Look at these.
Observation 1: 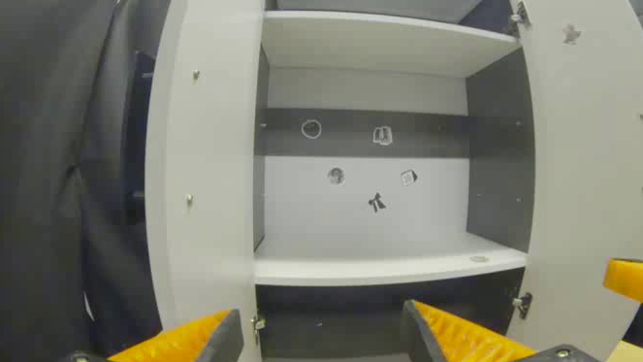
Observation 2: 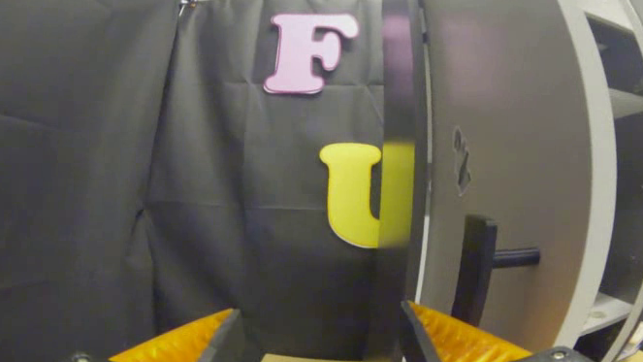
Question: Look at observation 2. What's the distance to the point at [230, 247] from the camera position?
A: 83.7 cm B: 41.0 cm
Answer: A

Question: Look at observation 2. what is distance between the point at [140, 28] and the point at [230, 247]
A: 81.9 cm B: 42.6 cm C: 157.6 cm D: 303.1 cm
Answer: A

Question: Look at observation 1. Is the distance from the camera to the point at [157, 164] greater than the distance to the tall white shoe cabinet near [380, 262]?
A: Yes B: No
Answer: B

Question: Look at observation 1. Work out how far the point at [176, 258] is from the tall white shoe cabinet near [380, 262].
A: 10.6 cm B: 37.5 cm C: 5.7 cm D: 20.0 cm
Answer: B

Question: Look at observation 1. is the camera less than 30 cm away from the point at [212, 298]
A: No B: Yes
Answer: B

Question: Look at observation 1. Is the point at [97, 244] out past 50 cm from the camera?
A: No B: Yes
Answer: B

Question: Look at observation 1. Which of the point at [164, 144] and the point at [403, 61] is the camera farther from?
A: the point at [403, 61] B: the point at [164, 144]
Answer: A

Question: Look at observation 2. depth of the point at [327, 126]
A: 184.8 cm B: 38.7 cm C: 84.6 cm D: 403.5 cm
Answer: C

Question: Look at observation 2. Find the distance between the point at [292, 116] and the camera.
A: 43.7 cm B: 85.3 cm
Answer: B

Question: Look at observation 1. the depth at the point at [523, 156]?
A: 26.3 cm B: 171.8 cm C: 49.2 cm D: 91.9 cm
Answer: C

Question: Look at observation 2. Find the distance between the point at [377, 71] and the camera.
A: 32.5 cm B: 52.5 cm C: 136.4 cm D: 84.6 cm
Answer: D

